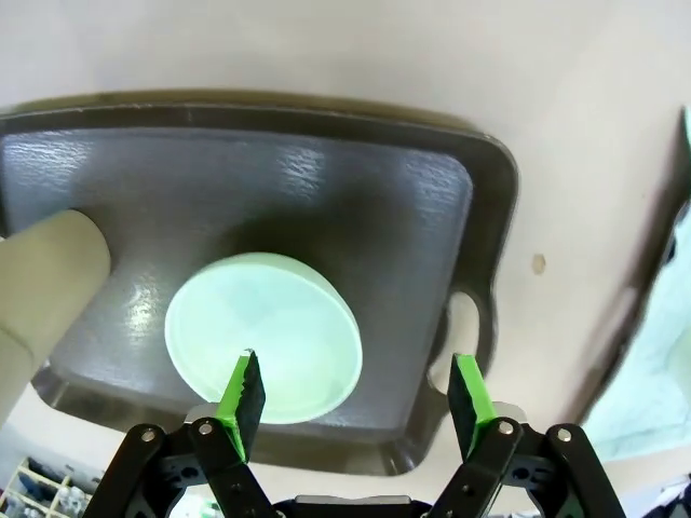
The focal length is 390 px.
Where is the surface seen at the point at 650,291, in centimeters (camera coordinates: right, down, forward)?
(22.8, 1.8, 23.4)

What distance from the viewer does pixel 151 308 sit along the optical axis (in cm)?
26.9

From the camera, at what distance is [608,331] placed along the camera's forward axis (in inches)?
10.88

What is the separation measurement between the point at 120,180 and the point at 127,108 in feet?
0.191

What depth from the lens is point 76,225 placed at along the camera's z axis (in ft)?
0.717

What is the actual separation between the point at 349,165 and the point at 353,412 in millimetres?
201

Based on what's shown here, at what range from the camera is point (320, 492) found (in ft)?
1.260

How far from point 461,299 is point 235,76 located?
0.201 meters

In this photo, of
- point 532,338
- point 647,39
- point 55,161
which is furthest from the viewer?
point 532,338

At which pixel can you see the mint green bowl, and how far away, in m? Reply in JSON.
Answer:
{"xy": [263, 335], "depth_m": 0.220}

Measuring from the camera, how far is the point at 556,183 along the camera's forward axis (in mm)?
224

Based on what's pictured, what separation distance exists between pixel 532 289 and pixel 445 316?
2.65 inches

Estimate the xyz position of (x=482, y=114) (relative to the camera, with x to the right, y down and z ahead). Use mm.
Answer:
(78, -88, 207)

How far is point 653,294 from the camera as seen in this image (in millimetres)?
235

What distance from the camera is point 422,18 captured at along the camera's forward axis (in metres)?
0.183

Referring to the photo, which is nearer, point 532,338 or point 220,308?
point 220,308

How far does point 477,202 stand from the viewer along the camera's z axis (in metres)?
0.224
